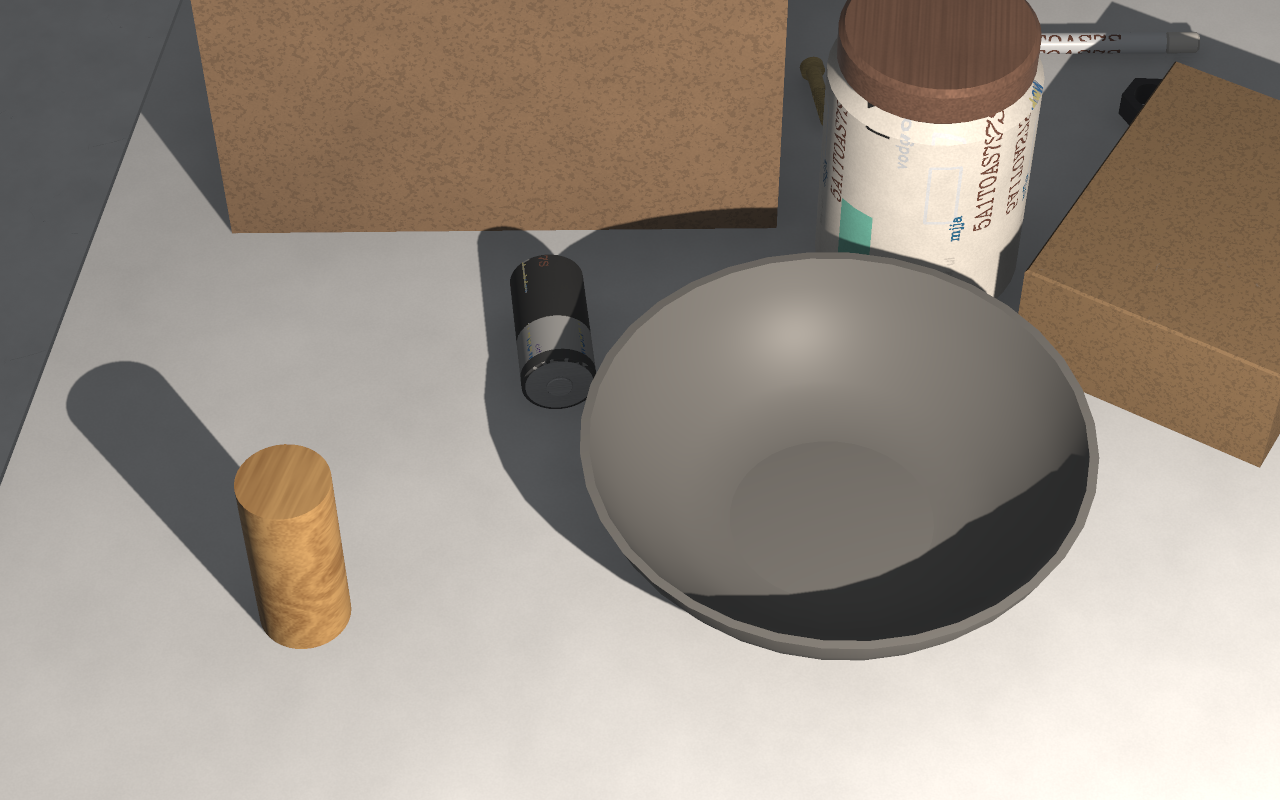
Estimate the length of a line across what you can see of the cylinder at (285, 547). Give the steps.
Actual size: about 2.9 cm
Opposite edges: (247, 555), (340, 537)
Apparent size = sqrt((340 - 247)^2 + (555 - 537)^2) = 95 px
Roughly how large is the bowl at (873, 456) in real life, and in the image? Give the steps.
Actual size: about 16.3 cm
Opposite edges: (581, 456), (1098, 456)
Apparent size = 1098 - 581 = 517 px
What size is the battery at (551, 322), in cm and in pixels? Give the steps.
Actual size: about 5.6 cm
Opposite edges: (544, 255), (561, 408)
Apparent size = sqrt((561 - 544)^2 + (408 - 255)^2) = 154 px
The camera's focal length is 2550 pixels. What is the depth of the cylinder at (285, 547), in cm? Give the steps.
Depth = focal length * actual size / apparent size = 2550 * 2.9 / 95 = 77.8 cm
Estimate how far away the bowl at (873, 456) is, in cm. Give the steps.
Depth = focal length * actual size / apparent size = 2550 * 16.3 / 517 = 80.4 cm
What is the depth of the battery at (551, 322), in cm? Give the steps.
Depth = focal length * actual size / apparent size = 2550 * 5.6 / 154 = 92.7 cm
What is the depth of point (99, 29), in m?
2.399
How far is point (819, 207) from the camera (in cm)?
90.1
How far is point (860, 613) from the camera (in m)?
0.817
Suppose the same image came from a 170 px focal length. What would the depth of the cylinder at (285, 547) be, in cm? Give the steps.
Depth = focal length * actual size / apparent size = 170 * 2.9 / 95 = 5.2 cm
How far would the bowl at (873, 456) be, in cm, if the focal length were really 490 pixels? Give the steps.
Depth = focal length * actual size / apparent size = 490 * 16.3 / 517 = 15.4 cm
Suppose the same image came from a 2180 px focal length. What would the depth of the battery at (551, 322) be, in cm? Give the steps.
Depth = focal length * actual size / apparent size = 2180 * 5.6 / 154 = 79.3 cm
